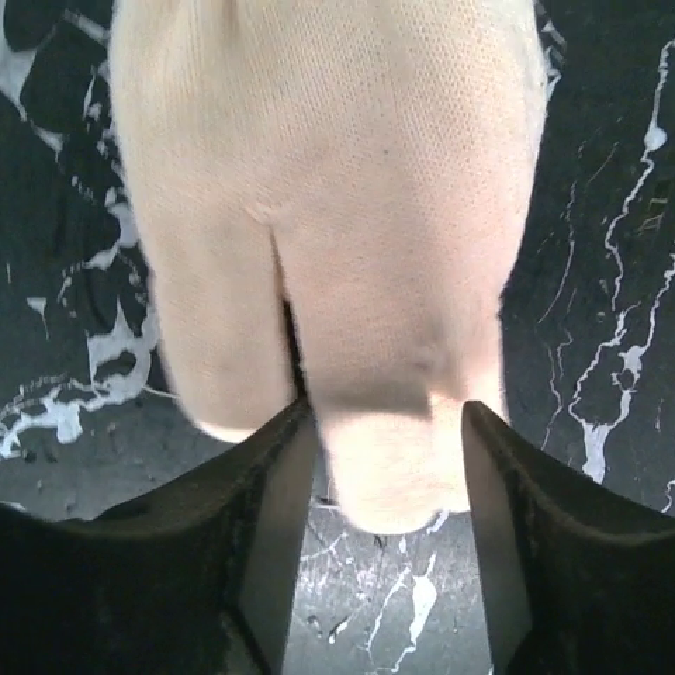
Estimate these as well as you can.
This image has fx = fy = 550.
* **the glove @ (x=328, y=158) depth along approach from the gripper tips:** 0.020 m.
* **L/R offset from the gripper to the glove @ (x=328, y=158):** Left: 0.012 m.
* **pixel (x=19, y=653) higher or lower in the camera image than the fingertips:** Lower.
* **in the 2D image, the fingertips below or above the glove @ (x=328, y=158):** Below.
